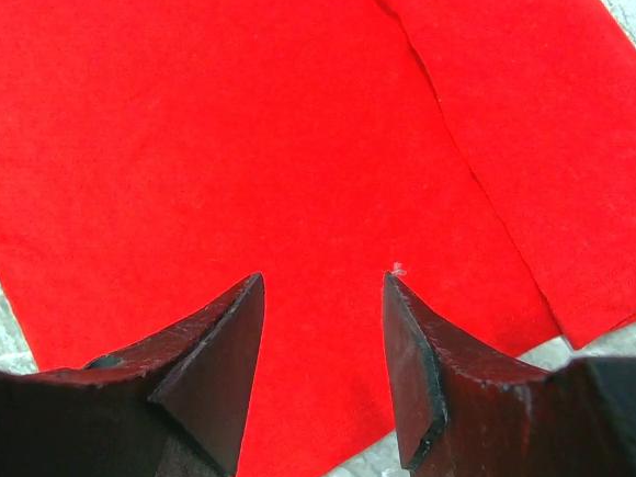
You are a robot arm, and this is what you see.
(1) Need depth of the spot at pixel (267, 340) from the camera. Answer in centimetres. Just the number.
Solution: 24
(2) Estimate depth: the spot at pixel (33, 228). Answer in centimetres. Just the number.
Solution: 28
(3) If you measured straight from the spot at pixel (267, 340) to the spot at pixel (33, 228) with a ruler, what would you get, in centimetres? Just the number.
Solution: 17
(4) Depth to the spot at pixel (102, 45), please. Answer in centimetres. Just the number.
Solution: 27
